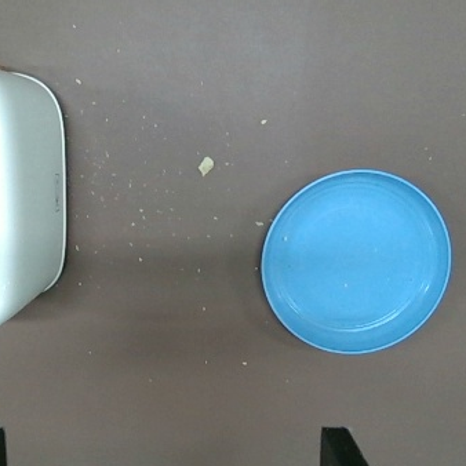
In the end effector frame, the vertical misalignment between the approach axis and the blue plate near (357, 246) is 0.7 inches up.
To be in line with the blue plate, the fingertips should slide 7.1 inches right.
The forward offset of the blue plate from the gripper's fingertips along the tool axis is 16.2 inches.
